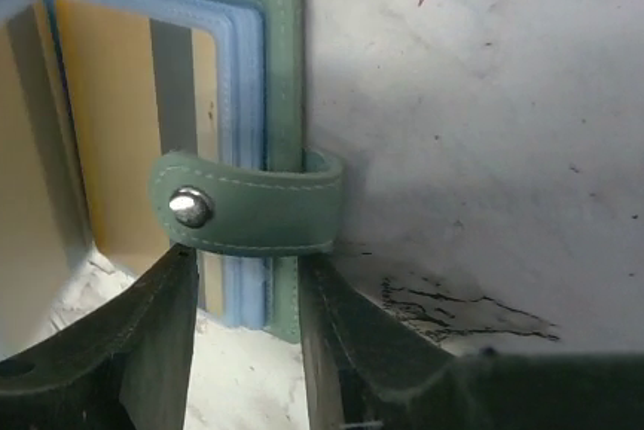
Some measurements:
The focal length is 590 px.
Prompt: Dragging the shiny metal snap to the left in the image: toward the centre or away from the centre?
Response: Away from the centre.

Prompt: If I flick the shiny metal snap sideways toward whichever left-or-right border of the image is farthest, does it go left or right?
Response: Right.

